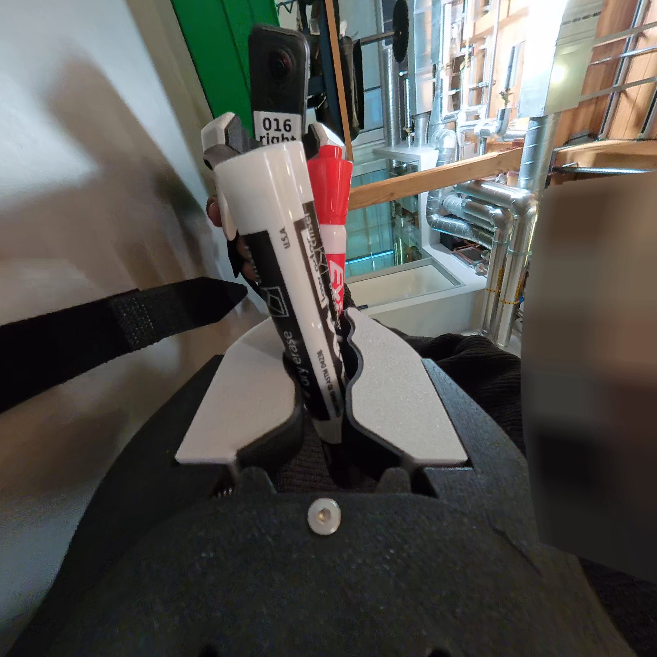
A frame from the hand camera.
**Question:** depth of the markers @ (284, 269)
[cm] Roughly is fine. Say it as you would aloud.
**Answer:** seven centimetres

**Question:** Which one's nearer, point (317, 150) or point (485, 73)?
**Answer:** point (317, 150)

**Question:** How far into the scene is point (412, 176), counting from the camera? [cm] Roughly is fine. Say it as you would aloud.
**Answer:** two hundred sixty-three centimetres

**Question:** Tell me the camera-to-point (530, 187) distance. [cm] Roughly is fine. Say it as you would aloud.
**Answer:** two hundred thirty-seven centimetres

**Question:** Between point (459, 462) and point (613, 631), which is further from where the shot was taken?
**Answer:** point (459, 462)

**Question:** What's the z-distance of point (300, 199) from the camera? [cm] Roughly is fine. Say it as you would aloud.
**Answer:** seven centimetres

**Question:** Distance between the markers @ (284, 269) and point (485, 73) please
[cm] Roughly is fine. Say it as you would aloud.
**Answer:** four hundred seventy-seven centimetres

